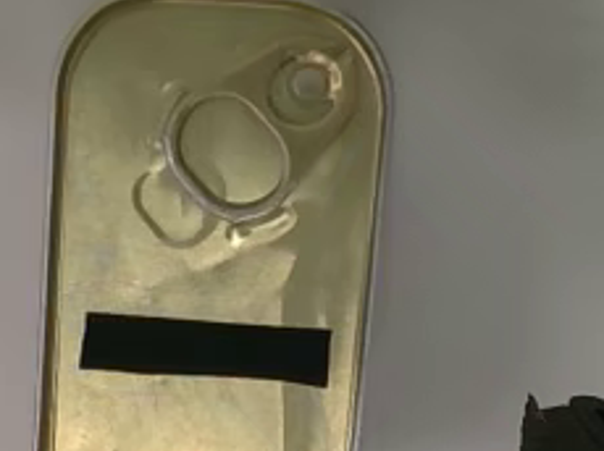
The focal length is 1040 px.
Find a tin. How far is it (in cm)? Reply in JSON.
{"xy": [208, 441], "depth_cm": 17.9}
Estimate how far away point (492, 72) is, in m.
0.212
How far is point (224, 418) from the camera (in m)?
0.178
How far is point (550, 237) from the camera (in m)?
0.217
